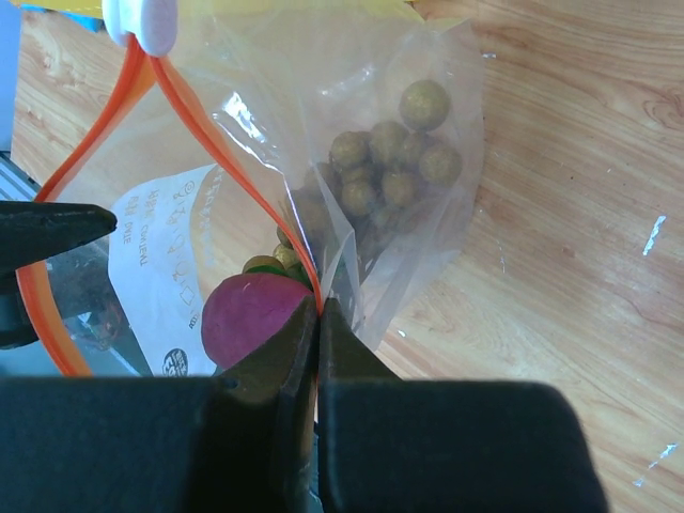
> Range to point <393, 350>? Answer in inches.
13.9
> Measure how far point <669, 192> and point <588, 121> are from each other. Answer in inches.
2.5
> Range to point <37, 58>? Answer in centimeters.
52.9
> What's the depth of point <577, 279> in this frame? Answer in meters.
0.278
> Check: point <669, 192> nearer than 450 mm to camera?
Yes
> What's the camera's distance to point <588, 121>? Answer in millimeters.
259
